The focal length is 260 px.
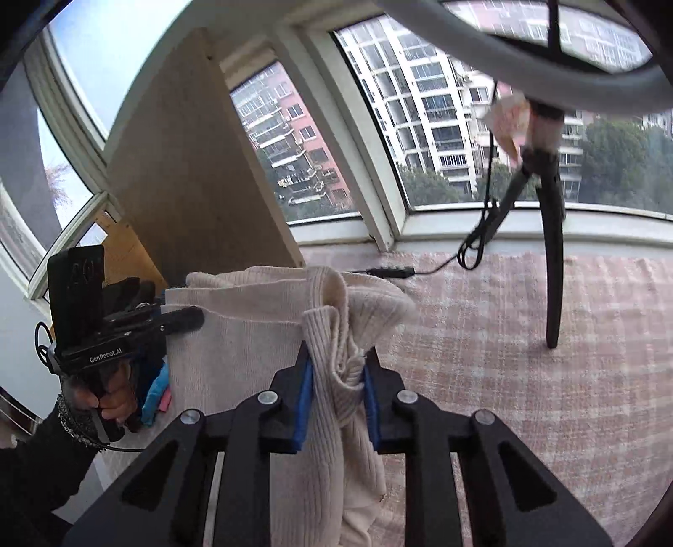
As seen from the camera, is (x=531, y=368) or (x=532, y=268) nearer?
(x=531, y=368)

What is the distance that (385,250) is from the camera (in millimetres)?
363

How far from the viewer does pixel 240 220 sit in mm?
318

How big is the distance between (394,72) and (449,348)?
33.5 centimetres

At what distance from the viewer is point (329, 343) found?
0.361 ft

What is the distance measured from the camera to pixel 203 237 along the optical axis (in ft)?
1.261

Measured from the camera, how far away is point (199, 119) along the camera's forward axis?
25.6cm

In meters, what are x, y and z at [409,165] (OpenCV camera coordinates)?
(0.107, -0.170, 0.345)

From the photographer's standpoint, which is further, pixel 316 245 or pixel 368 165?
pixel 316 245

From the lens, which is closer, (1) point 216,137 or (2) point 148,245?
(1) point 216,137

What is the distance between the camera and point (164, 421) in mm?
334

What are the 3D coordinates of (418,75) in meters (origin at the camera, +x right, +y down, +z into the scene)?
(0.102, -0.256, 0.235)

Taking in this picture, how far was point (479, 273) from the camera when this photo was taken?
27.4 centimetres

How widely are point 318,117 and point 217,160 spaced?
0.436ft

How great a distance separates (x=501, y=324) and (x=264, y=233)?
29.3 centimetres

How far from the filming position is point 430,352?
0.803 ft

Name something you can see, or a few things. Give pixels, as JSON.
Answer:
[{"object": "white ring light", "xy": [547, 63]}]

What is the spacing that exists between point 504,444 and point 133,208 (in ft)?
2.397
